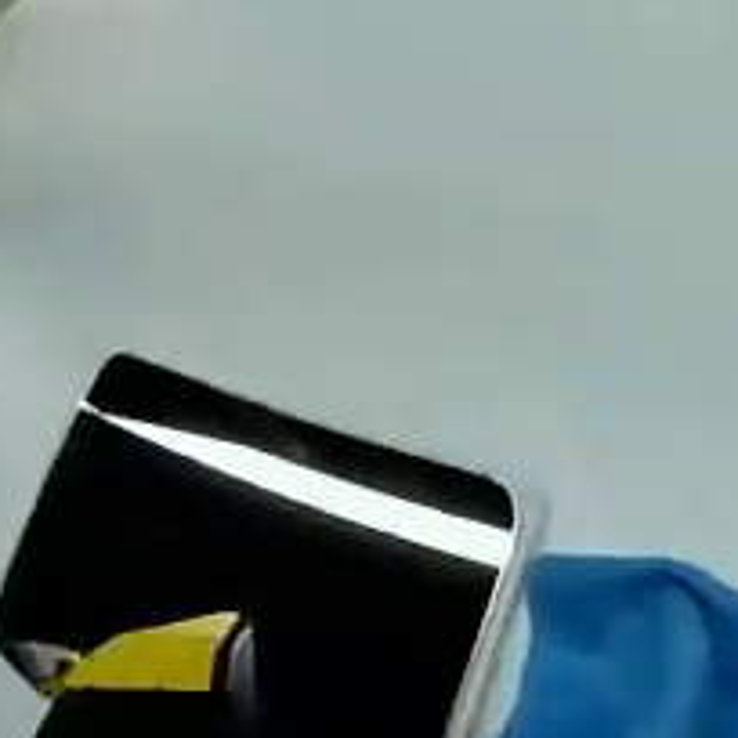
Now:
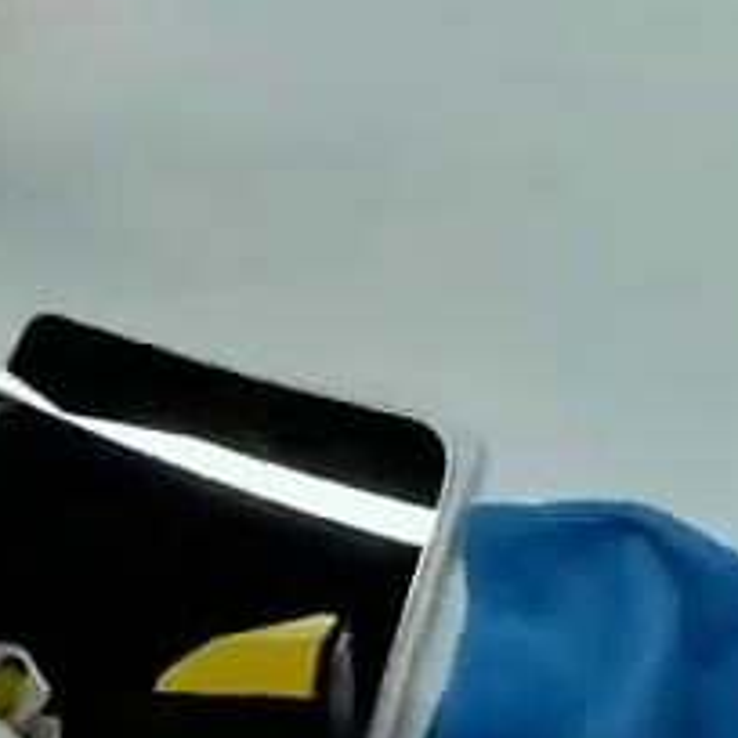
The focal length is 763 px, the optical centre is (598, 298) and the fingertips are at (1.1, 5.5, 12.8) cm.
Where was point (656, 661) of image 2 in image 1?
[689, 693]
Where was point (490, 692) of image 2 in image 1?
[548, 714]
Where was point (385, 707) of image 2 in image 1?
[457, 723]
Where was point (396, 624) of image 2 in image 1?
[468, 652]
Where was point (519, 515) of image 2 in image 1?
[577, 566]
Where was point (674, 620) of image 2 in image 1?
[705, 659]
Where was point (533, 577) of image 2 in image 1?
[588, 618]
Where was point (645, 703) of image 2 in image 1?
[678, 727]
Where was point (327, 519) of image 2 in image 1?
[416, 547]
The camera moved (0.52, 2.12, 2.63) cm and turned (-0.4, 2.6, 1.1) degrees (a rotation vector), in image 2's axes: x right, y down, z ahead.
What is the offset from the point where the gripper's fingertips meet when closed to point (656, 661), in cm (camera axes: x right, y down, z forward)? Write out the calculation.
Match in image 1: (689, 693)
Lens distortion: too large to triangulate
Depth ~ 15.3 cm
Right of the camera ~ 1.3 cm
Down from the camera ~ 7.9 cm
From the fingertips = (right, down, depth) - fingertips = (1.3, 7.9, 15.3) - (1.1, 5.5, 12.8) = (0.2, 2.4, 2.5) cm
Is that point where the fingertips would close? no
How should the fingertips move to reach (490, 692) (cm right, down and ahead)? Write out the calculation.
Match in image 1: (548, 714)
Lens distortion: too large to triangulate
Depth ~ 16.2 cm
Right of the camera ~ -2.6 cm
Down from the camera ~ 9.3 cm
From the fingertips = (right, down, depth) - fingertips = (-2.6, 9.3, 16.2) - (1.1, 5.5, 12.8) = (-3.7, 3.8, 3.4) cm
Is that point where the fingertips would close? no
